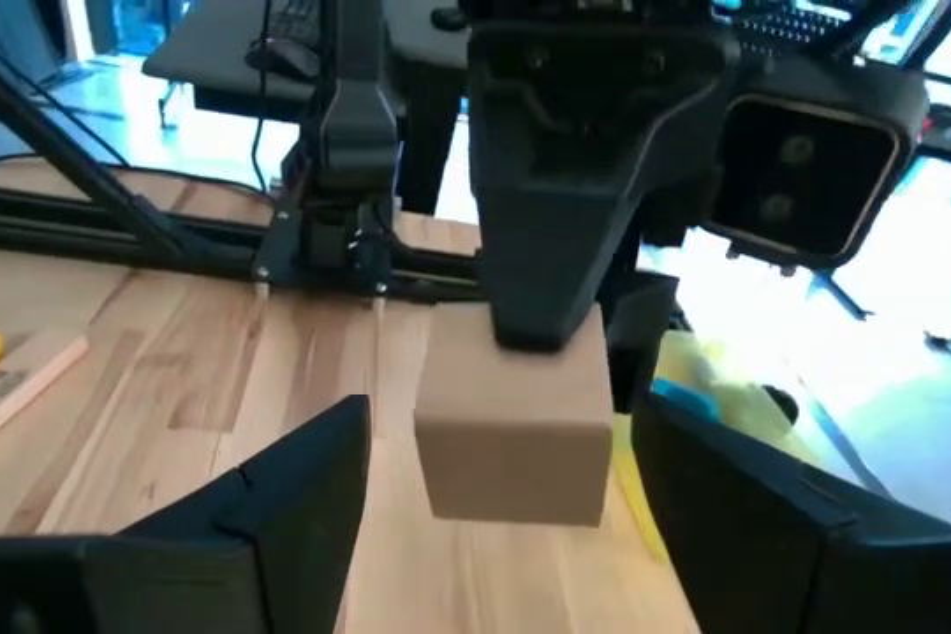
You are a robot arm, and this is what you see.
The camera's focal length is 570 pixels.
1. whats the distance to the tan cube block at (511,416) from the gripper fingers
2.0 centimeters
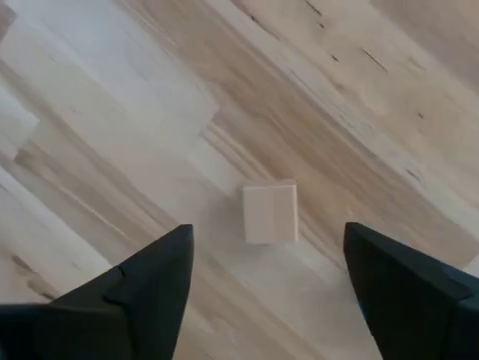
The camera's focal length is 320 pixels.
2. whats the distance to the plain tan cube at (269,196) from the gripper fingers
6.1 centimeters
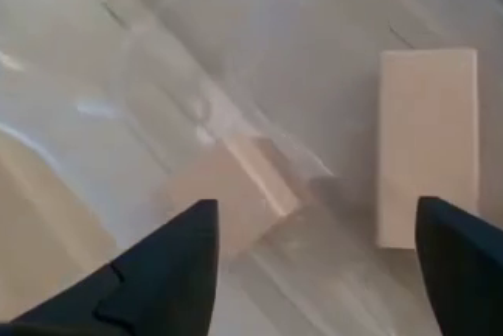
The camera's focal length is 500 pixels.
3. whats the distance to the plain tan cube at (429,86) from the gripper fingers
6.7 centimeters
